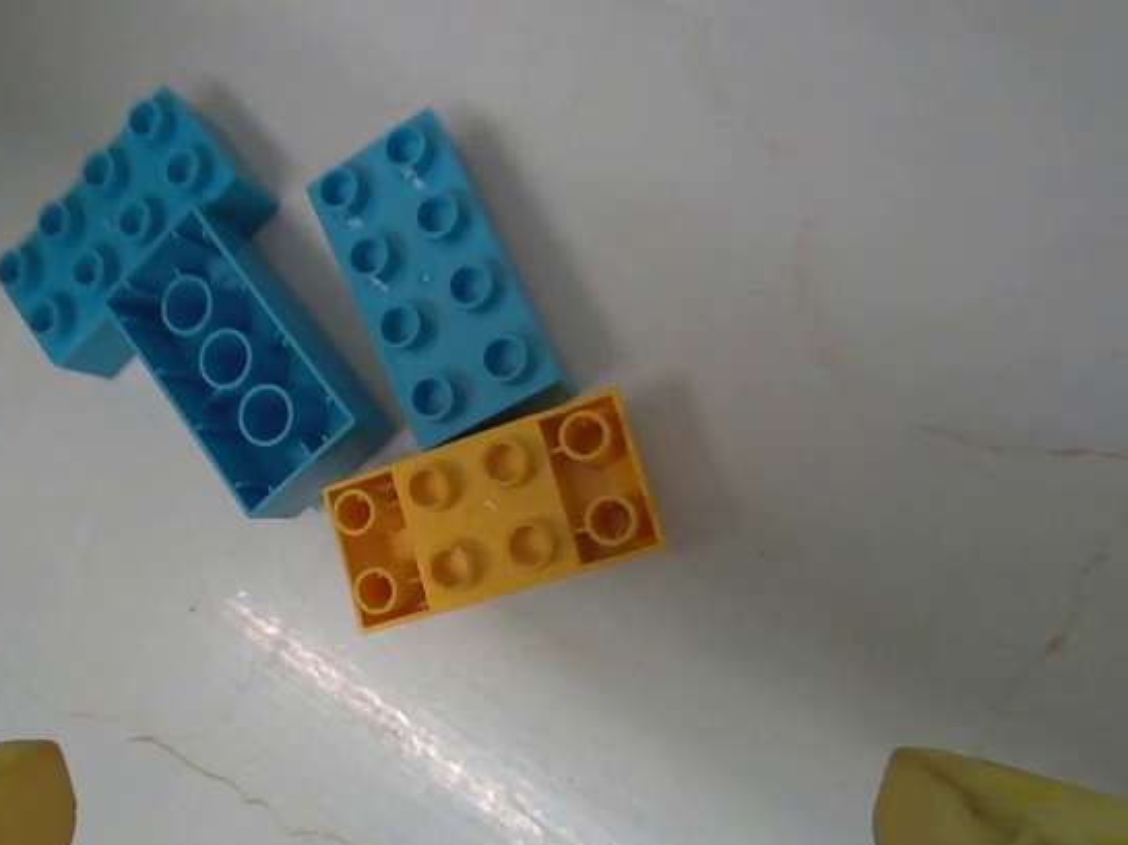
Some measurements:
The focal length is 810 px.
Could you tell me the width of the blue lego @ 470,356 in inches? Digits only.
1.2
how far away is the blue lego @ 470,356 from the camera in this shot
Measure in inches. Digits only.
6.3
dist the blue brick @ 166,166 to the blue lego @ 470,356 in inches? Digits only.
3.3
